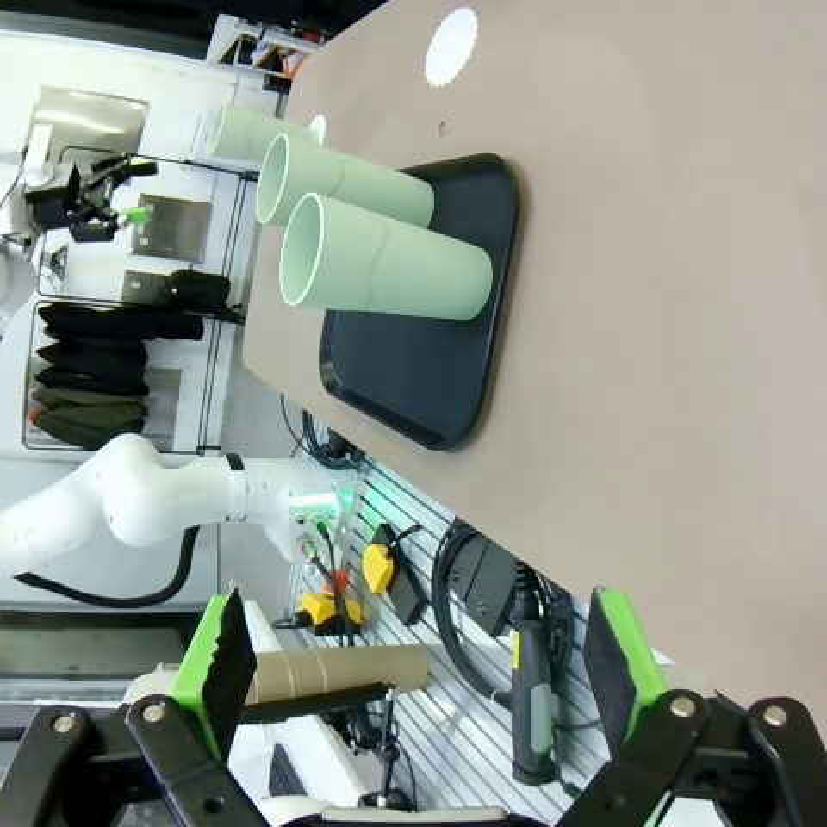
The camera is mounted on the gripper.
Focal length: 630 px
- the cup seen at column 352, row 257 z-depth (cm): 43.1
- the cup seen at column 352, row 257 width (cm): 7.3
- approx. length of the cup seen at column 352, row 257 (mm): 173
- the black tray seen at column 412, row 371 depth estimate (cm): 61.0
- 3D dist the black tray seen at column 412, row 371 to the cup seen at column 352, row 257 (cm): 19.5
